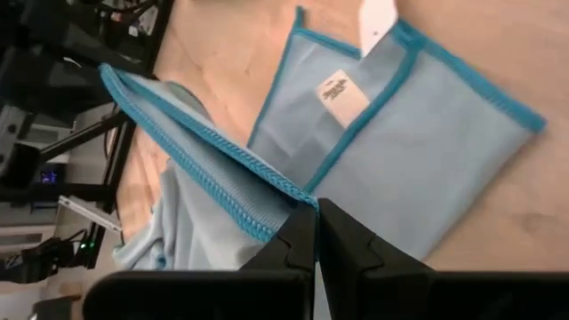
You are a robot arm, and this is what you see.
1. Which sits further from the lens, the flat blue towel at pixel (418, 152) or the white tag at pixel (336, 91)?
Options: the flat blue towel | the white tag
the white tag
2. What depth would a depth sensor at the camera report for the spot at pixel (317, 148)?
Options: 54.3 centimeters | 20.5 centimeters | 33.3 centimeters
20.5 centimeters
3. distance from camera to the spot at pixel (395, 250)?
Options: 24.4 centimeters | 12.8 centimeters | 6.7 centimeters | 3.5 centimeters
6.7 centimeters
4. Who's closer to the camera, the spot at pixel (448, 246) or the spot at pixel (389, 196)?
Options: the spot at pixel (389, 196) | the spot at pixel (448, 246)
the spot at pixel (448, 246)
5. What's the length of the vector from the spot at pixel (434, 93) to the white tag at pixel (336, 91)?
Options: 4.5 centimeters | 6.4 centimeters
6.4 centimeters
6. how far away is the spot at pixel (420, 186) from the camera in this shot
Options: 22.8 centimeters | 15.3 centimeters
15.3 centimeters
